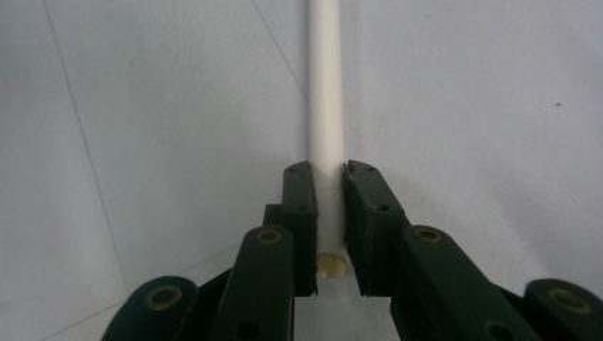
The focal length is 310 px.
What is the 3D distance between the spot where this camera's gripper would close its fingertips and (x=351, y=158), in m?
0.015

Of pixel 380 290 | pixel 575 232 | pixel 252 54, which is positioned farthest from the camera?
pixel 252 54

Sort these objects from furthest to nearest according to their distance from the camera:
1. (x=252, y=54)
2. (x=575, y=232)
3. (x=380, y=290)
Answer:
(x=252, y=54) > (x=575, y=232) > (x=380, y=290)

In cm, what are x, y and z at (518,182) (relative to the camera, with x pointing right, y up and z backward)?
(7.8, -0.5, -11.0)

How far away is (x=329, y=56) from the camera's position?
4.34 inches

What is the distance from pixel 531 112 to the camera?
4.58 inches

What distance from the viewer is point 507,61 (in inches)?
4.84

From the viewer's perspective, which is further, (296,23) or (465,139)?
(296,23)

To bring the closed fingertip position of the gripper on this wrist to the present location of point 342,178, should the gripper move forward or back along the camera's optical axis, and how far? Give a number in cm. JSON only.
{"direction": "back", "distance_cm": 1.9}

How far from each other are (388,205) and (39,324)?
0.431 feet

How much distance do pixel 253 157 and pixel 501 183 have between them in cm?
9.2

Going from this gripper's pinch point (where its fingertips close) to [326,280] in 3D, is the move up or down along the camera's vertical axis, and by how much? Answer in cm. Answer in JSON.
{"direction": "down", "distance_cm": 2.9}

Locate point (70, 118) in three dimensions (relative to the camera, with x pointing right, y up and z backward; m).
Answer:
(-0.100, 0.022, -0.134)

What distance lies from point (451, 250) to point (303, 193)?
0.118 feet

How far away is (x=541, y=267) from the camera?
0.102 meters

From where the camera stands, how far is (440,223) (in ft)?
0.357

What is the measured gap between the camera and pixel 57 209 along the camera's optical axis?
0.123 meters

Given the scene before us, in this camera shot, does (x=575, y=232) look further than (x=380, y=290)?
Yes

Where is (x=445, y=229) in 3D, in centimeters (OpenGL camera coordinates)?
(5.1, -2.1, -10.8)

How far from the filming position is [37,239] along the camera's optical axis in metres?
0.120

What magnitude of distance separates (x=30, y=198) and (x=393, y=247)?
143mm

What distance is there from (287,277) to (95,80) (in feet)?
0.445

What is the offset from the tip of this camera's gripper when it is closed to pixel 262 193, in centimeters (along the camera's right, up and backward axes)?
(-2.3, -0.3, -0.5)

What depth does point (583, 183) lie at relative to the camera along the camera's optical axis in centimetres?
10.8

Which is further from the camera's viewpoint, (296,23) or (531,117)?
(296,23)

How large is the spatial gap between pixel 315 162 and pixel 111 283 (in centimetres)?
8.8

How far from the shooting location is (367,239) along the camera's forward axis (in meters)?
0.072
